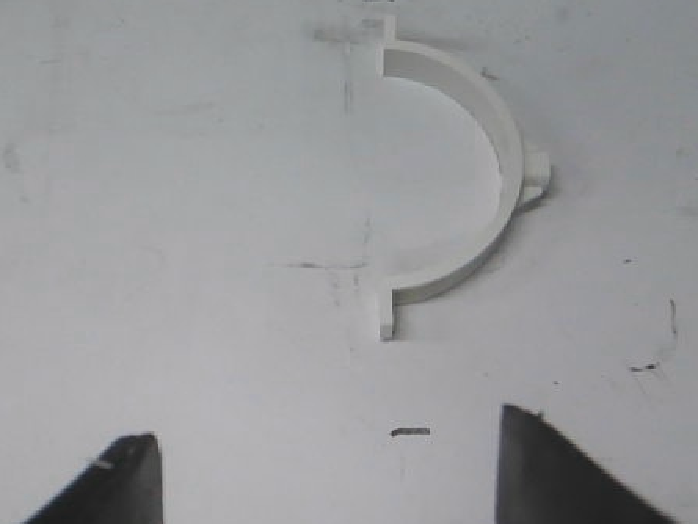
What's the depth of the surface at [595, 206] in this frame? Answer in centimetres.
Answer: 34.4
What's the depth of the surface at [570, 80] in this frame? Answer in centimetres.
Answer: 36.9
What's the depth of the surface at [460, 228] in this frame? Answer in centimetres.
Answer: 34.2
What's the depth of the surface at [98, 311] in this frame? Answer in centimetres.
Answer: 32.7
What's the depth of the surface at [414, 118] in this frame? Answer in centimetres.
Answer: 36.3
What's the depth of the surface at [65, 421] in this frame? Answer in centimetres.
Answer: 31.0
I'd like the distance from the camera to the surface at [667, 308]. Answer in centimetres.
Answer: 32.6
